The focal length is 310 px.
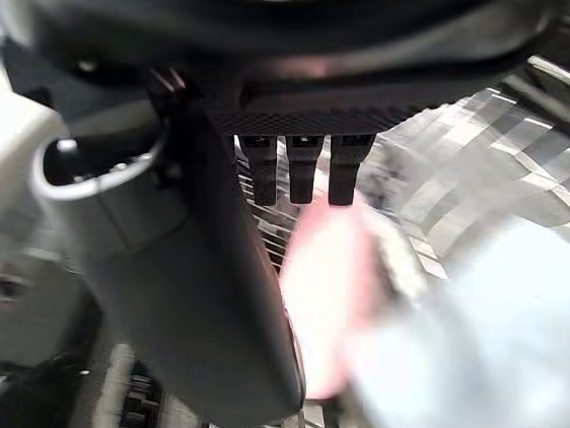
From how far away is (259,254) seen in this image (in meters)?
0.07

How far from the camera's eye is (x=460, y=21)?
0.04 metres

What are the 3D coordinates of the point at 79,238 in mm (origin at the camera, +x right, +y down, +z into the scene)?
(-34, 4, 51)

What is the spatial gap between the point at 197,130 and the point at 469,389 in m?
0.20

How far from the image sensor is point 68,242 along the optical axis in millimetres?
52

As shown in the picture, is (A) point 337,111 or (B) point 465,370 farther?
(B) point 465,370

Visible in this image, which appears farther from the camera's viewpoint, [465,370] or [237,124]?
[465,370]

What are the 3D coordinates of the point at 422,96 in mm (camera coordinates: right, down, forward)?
(26, -22, 58)

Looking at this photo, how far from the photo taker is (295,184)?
152mm

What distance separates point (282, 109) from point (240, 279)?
35 mm

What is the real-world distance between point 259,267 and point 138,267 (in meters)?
0.03

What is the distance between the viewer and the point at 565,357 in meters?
0.15

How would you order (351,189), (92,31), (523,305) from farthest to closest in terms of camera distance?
(523,305)
(351,189)
(92,31)

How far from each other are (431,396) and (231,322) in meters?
0.16

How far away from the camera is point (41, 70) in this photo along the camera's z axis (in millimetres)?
46

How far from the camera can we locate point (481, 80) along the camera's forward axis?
0.05m

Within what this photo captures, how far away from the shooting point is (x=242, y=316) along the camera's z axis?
6.5 cm

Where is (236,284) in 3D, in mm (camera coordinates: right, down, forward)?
(-10, 14, 62)

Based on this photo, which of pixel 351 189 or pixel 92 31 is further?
pixel 351 189

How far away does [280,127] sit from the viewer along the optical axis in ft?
0.25

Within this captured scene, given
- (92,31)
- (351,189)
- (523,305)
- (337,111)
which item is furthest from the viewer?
(523,305)

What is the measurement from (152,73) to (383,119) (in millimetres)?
50

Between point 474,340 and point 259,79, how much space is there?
0.19m
